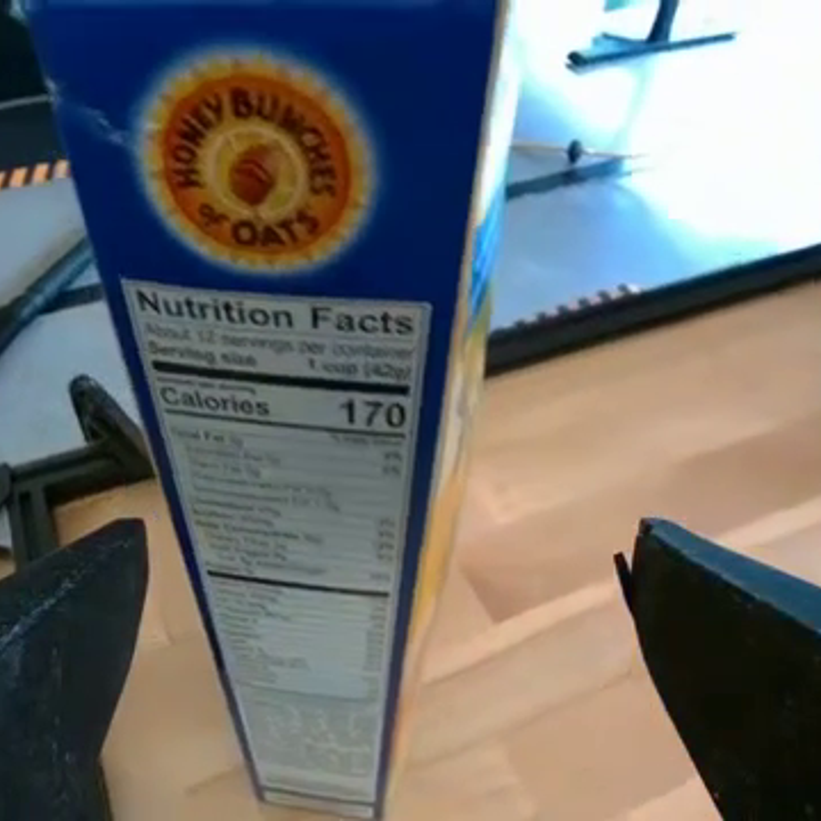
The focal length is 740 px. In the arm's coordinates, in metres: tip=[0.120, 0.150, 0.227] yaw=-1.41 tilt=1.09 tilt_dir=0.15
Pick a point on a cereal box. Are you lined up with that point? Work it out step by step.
Cereal box: pixel (304, 388)
Where the gripper would land if lowered vertically: below the image
Gap right in the image ~ -0.012 m
Gap up in the image ~ 0.020 m
Image right, in the arm's axes = (cos(yaw), sin(yaw)) = (cos(-1.41), sin(-1.41)) = (0.160, -0.987)
Image up, in the arm's axes = (-sin(yaw), cos(yaw)) = (0.987, 0.160)
Move = gap right * image right + gap up * image up = -0.012 * (0.160, -0.987) + 0.020 * (0.987, 0.160) = (0.018, 0.015) m
Target = tip + move = (0.120, 0.150) + (0.018, 0.015) = (0.138, 0.165) m
Length of the move = sqrt(0.018**2 + 0.015**2) = 0.023 m
Lined up (within 0.02 m)? 0.023 >= 0.02, so no
